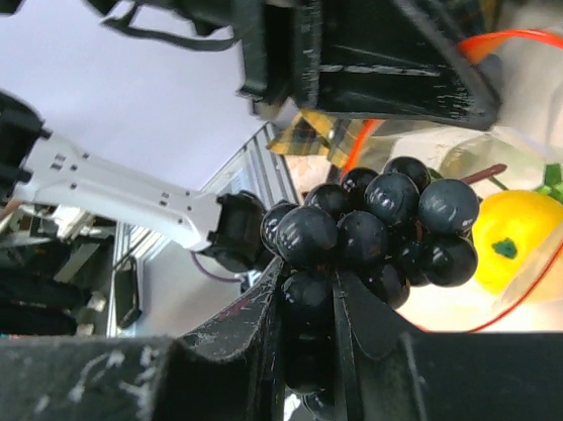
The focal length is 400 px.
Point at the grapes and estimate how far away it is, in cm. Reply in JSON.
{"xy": [364, 225], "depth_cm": 12.5}
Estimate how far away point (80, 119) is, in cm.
66.9
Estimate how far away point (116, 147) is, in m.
0.732
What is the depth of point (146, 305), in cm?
82.1
